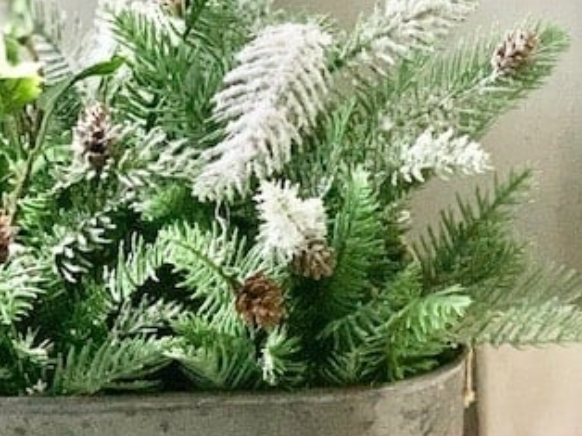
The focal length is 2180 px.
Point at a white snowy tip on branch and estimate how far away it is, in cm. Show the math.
Location: (265, 106)
Edges: (215, 199), (312, 23)
Size in the image = sqrt((312 - 215)^2 + (199 - 23)^2) = 201 px
Real size: about 6.7 cm
Distance from the camera = focal length * real size / size in the image = 2180 * 6.7 / 201 = 72.7 cm
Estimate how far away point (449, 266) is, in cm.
79.2
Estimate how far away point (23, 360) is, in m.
0.748
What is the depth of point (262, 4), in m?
0.776
